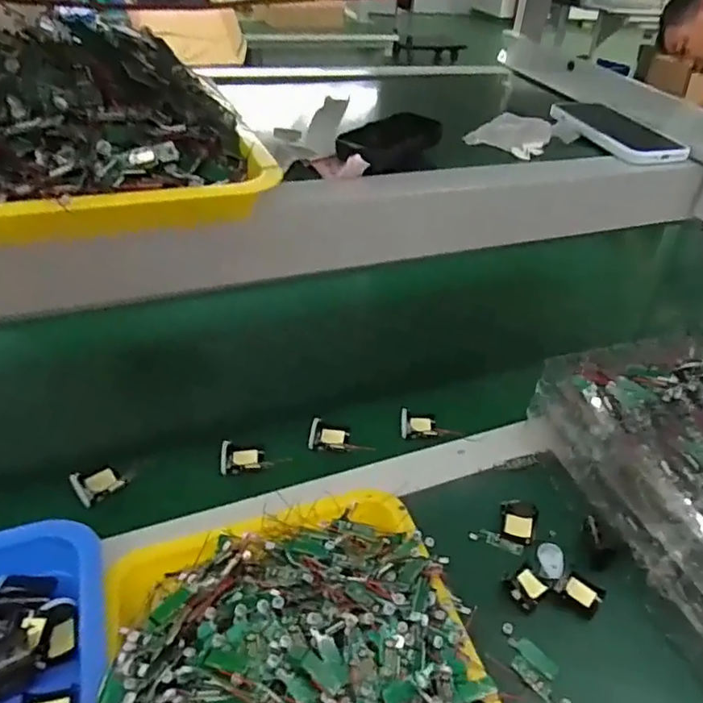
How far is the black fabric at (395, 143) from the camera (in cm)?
51.6
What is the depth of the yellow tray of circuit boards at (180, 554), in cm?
41.6
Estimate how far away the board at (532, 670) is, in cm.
47.9
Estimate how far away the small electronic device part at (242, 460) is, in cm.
62.4
